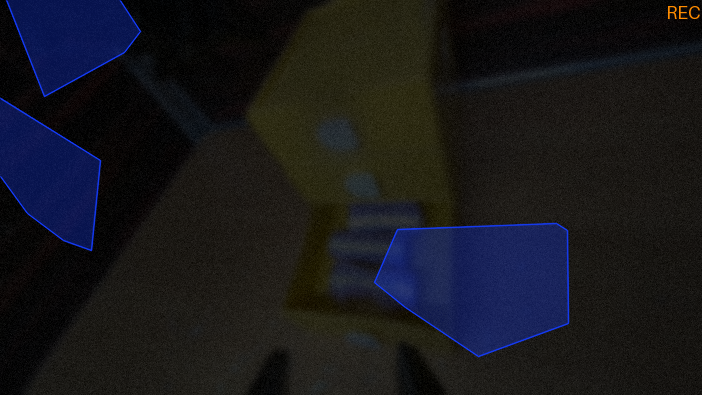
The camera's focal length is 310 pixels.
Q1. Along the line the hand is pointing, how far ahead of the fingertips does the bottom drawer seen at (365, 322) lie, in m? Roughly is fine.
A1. approximately 0.16 meters

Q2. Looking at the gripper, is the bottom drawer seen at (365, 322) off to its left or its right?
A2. right

